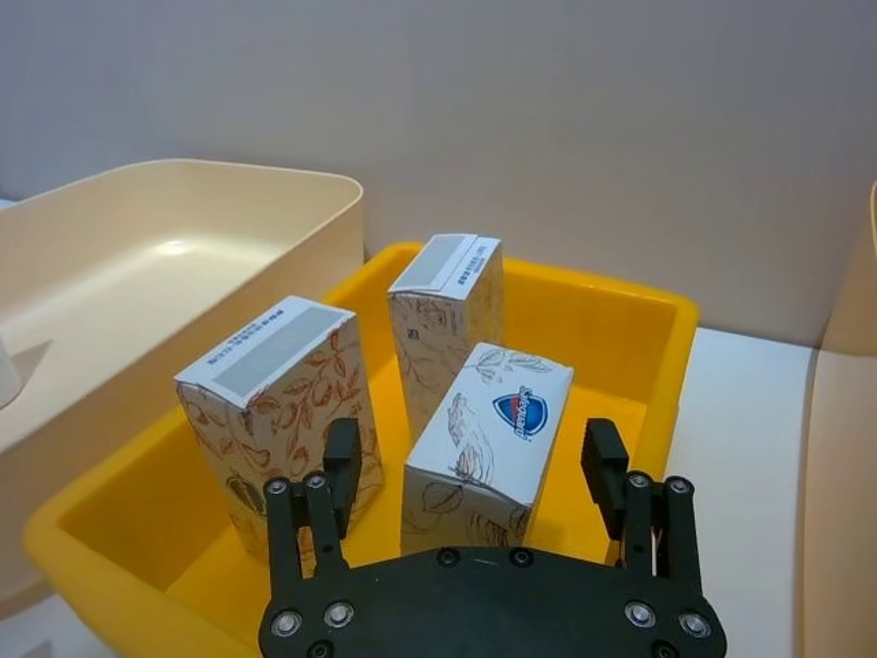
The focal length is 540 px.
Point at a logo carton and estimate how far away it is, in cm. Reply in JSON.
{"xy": [487, 429], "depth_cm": 15.2}
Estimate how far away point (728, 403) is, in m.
0.311
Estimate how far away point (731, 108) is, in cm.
30.5
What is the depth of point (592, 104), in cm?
33.3
